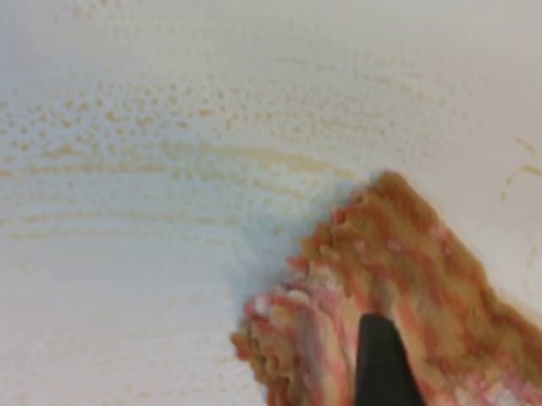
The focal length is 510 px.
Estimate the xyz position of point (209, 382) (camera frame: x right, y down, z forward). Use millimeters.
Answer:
(-20, 64, 201)

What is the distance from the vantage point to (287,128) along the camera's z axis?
8.52 inches

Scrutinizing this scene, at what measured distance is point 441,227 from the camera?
202 mm

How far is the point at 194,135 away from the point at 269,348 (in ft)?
0.308

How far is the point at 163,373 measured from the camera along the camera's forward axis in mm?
203

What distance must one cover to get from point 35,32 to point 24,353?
0.141 metres

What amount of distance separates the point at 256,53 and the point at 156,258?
0.319 feet

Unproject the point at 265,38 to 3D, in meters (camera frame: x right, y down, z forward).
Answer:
(0.002, -0.078, 0.224)

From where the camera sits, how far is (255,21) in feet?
0.739

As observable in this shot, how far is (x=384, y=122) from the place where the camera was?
0.213 meters

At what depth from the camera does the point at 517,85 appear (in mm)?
211

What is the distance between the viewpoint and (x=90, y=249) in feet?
0.703

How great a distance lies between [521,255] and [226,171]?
121 mm

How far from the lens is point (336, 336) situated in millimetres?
190

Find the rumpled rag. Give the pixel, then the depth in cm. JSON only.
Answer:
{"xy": [407, 270], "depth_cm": 19.5}
